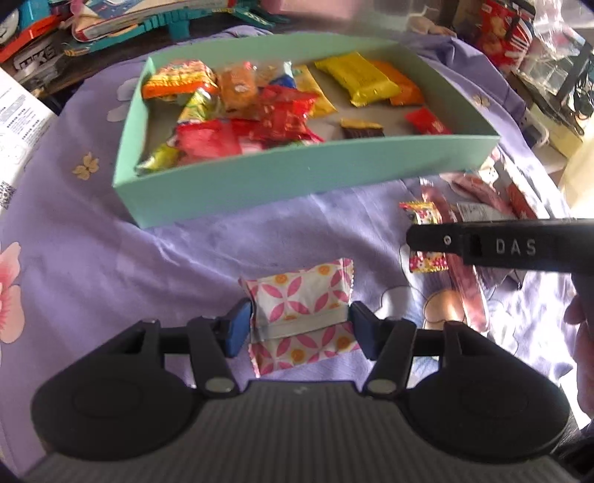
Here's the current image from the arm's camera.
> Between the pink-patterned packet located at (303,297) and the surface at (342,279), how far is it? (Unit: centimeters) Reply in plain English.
~2.4 cm
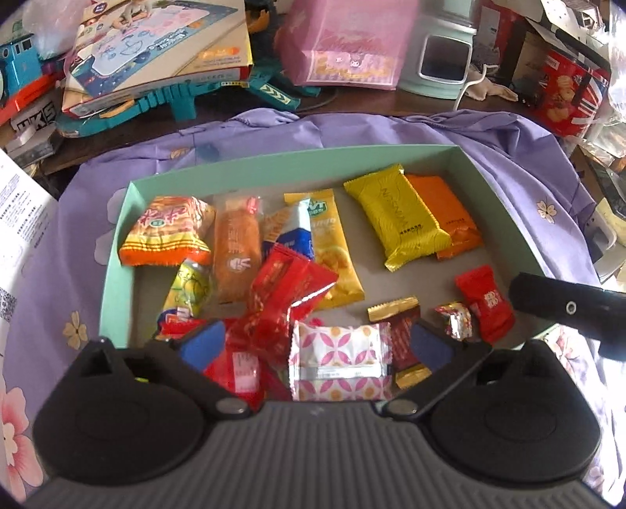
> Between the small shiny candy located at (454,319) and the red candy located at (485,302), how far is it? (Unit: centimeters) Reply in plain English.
~4.3 cm
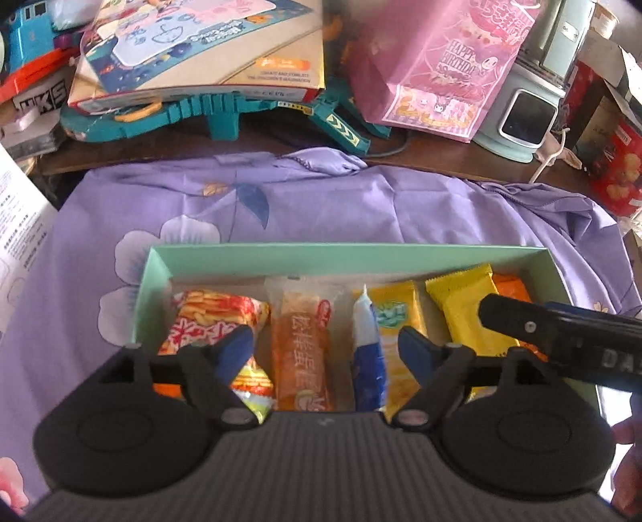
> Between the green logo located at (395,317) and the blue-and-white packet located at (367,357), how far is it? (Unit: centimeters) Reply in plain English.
~4.9 cm
